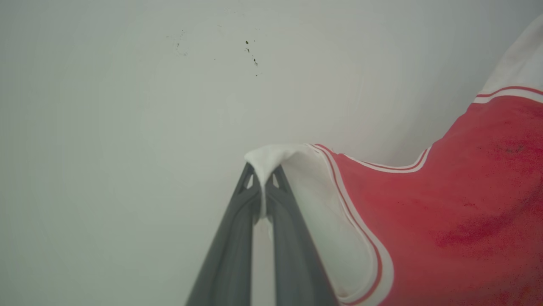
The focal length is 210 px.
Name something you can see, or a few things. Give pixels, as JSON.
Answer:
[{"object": "shirt", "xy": [445, 212]}]

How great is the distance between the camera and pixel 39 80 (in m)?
0.252

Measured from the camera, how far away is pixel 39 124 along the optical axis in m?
0.256

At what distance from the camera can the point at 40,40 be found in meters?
0.246
